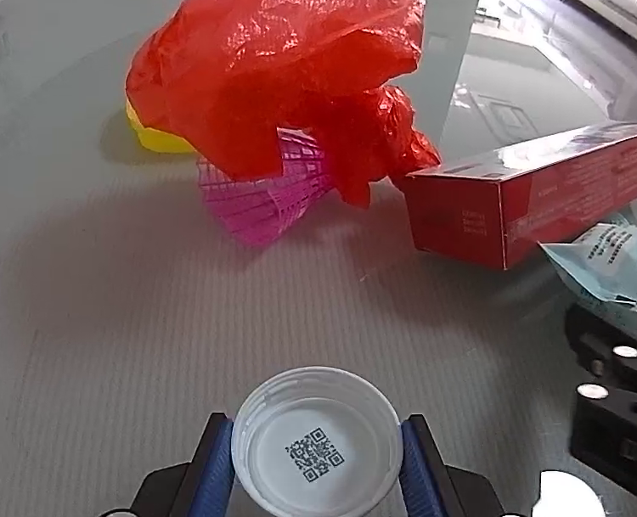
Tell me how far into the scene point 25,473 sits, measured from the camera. Somewhere near 138 millimetres.
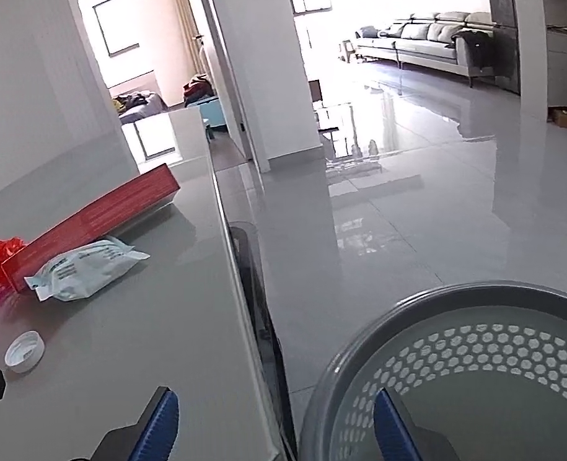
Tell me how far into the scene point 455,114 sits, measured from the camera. Somewhere near 3016 millimetres.
